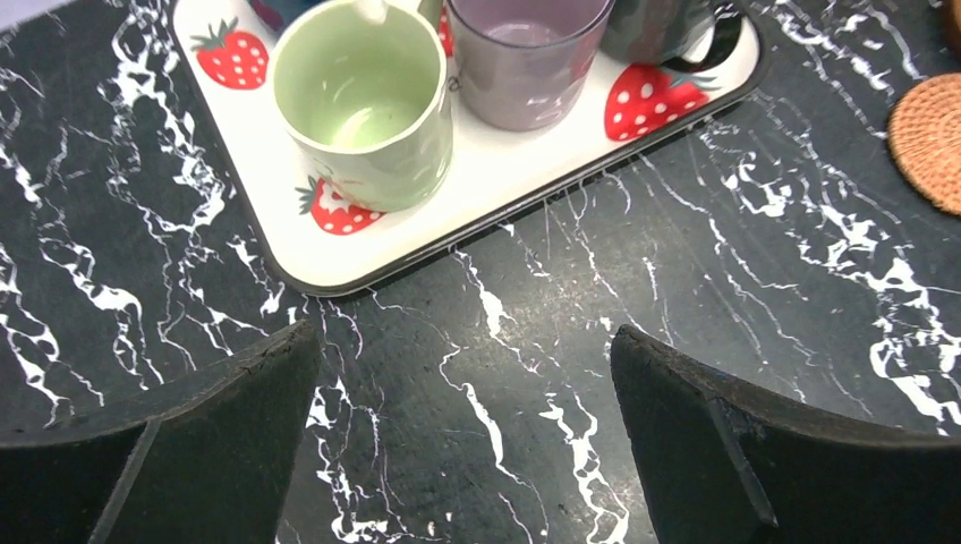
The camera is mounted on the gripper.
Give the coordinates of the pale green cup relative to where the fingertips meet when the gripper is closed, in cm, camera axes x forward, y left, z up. (12.2, 6.0, 13.2)
